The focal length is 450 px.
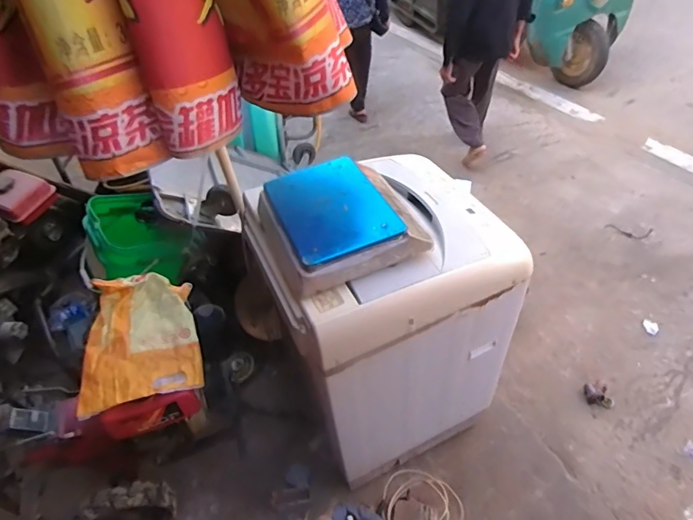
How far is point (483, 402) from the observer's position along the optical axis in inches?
57.68

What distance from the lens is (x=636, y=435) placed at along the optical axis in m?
1.710

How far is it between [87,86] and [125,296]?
0.617 m

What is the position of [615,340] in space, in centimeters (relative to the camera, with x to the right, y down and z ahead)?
(117.2, 35.2, 197.7)

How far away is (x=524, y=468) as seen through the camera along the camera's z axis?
4.879 feet

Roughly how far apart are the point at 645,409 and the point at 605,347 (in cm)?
27.8

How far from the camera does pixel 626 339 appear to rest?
6.512 ft

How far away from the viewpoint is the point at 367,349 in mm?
974

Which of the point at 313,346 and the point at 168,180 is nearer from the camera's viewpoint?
the point at 313,346

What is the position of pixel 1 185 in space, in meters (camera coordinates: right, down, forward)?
(-1.307, -0.282, 1.716)

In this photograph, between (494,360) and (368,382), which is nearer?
(368,382)

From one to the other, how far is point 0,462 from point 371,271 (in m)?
1.258

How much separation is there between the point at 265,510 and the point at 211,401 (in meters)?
0.460

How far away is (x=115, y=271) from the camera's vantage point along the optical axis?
61.07 inches

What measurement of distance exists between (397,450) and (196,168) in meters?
1.122

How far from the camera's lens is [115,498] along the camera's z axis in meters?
1.303

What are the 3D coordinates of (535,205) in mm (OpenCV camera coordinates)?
(1073, -311, 2579)

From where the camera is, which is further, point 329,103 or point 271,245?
point 271,245

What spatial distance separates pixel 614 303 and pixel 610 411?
1.876ft

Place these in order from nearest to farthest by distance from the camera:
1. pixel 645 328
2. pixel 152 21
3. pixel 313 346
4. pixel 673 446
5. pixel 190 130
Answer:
pixel 152 21 → pixel 190 130 → pixel 313 346 → pixel 673 446 → pixel 645 328

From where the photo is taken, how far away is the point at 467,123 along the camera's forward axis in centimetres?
272.2

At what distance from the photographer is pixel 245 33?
0.847 m

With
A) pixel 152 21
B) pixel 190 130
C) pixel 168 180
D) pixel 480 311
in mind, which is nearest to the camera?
pixel 152 21
